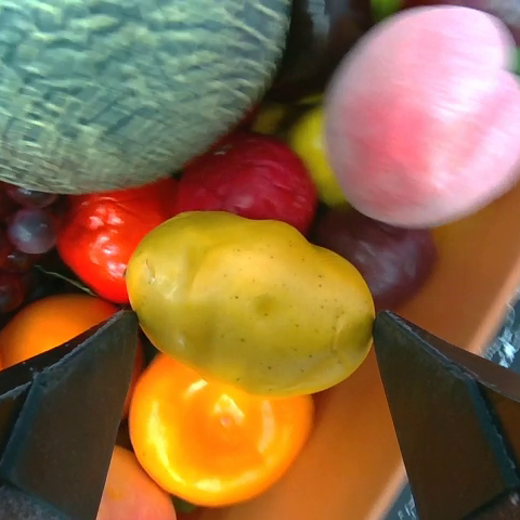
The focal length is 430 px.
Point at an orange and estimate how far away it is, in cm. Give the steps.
Pixel: (215, 443)
Opposite edges: (129, 415), (292, 461)
Span in pixels = √((292 - 129)² + (461 - 415)²) = 169 px
Actual span ≈ 7.6 cm
Depth = focal length × actual span / span in pixels = 430 × 7.6 / 169 = 19.3 cm
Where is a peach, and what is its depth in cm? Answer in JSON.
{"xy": [433, 121], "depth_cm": 12.3}
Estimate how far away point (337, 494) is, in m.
0.176
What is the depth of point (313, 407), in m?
0.208
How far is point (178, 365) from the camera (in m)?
0.182
